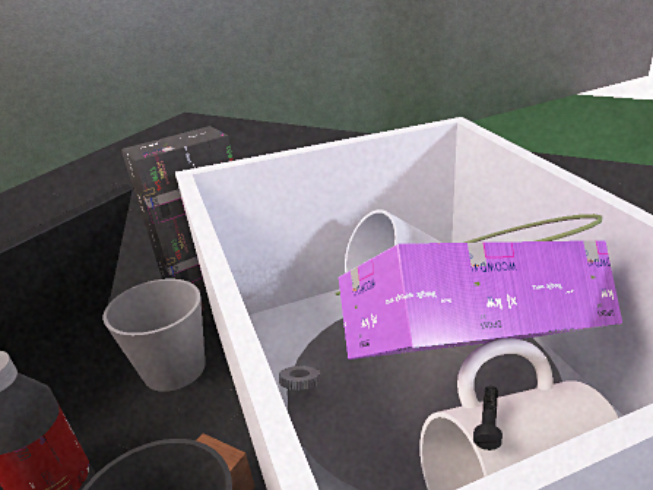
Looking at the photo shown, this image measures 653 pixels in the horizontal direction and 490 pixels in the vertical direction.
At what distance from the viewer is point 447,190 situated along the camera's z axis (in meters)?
0.600

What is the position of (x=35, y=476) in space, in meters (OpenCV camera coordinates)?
(-0.197, 0.157, 0.376)

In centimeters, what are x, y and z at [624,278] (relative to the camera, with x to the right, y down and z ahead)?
(22.4, 2.5, 38.5)

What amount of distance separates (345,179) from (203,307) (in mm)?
213

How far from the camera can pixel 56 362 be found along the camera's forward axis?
21.89 inches

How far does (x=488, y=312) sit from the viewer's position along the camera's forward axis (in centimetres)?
31.0

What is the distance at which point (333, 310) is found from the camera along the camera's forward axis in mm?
579

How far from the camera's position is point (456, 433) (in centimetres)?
34.4

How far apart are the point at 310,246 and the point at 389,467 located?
0.253 metres

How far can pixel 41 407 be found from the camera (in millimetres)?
370

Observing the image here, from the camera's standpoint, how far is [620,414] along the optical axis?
0.419 metres

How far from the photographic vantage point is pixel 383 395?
0.460 m

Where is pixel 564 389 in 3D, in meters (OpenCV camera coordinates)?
(0.154, 0.093, 0.331)

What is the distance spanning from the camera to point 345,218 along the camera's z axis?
0.572 m
